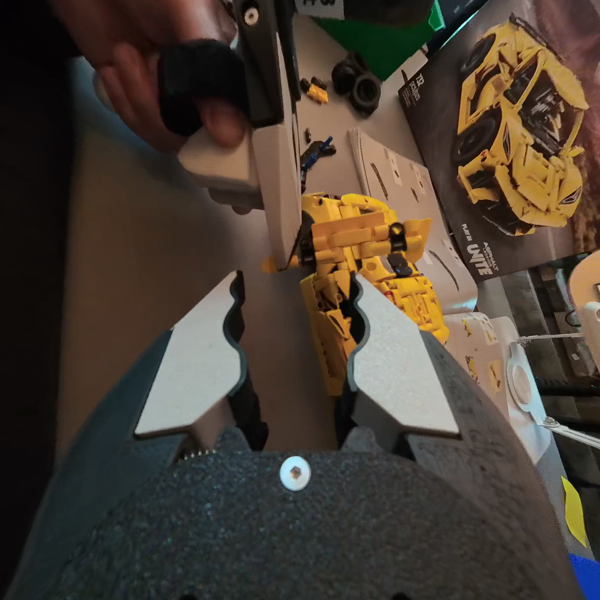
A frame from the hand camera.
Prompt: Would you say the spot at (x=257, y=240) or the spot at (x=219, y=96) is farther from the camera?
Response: The spot at (x=257, y=240).

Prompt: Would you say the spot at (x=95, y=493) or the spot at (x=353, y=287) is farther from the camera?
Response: The spot at (x=353, y=287).

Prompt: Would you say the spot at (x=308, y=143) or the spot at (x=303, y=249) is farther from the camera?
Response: The spot at (x=308, y=143).

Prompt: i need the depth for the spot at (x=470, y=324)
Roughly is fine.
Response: 34cm.

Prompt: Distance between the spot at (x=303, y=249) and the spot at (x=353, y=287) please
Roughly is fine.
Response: 3cm.

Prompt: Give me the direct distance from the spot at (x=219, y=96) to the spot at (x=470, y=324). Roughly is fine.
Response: 38cm.

